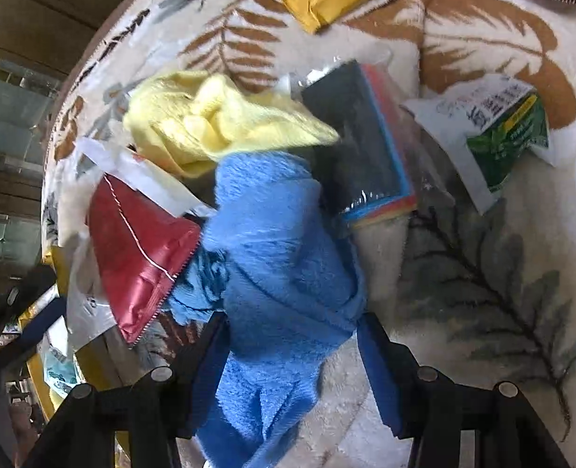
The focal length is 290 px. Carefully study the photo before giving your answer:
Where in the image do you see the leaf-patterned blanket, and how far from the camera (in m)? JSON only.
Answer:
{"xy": [509, 278], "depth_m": 0.099}

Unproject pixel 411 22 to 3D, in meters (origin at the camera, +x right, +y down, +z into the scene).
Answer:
(0.069, -0.122, 0.122)

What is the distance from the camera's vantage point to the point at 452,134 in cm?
8.9

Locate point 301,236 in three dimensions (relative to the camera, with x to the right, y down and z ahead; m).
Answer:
(0.004, 0.001, 0.097)

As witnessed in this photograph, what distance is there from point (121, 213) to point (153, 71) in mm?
165

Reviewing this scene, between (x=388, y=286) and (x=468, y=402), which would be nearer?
(x=468, y=402)

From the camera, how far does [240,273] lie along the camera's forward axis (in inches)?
4.18

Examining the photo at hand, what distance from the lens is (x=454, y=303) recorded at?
0.11 meters

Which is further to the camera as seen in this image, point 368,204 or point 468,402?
point 368,204

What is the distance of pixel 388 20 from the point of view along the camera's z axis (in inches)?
5.27

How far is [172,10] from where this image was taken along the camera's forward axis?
0.838ft

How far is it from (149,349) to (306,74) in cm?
22.3

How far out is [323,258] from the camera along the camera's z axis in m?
0.11

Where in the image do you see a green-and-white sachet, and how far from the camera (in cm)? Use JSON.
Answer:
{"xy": [500, 123], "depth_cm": 8.3}

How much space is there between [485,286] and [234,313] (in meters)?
0.11

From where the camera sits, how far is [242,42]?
0.18m

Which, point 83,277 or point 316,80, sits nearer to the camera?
point 316,80

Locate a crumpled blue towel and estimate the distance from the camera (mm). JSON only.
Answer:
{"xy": [279, 254], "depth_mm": 97}

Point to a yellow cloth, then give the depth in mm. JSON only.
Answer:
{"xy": [213, 123], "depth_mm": 110}

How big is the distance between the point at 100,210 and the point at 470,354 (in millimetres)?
262

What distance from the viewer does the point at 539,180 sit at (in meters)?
0.10
